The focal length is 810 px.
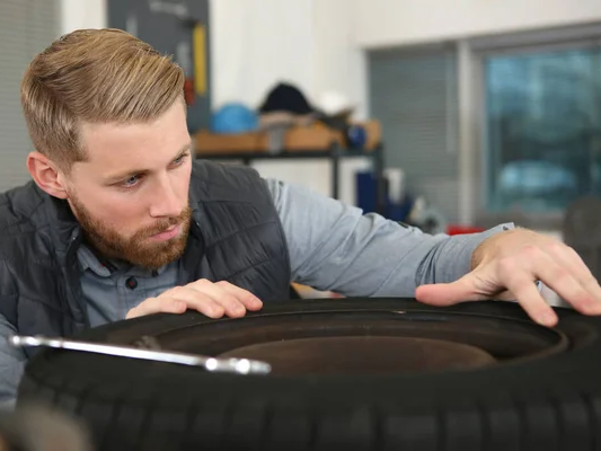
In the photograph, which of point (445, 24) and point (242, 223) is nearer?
point (242, 223)

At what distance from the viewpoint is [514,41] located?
4.47 m

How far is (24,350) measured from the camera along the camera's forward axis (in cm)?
118

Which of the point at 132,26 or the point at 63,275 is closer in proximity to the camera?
the point at 63,275

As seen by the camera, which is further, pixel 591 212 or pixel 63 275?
pixel 591 212

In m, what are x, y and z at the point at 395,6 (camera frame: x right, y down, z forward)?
(0.54, -1.24, 4.63)

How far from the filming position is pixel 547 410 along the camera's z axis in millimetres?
521

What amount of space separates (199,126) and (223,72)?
37cm

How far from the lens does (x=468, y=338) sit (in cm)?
84

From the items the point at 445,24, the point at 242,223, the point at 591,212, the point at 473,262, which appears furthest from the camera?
the point at 445,24

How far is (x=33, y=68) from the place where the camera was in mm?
1240

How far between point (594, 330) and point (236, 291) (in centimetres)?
37

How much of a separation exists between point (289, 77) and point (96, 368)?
158 inches

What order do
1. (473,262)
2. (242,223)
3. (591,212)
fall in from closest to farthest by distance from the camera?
(473,262) → (242,223) → (591,212)

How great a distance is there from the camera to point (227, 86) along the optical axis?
13.6 ft

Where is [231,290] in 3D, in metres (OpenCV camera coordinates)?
(-0.08, 0.07, 0.90)

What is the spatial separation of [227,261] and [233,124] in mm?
2567

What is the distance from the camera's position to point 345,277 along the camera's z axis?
1.40 meters

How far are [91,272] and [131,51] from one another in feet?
1.15

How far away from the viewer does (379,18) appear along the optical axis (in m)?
4.70

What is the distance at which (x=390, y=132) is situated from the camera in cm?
479

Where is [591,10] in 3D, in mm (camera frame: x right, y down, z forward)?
(1492, -1102, 4202)

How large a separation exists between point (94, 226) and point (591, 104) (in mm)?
3633
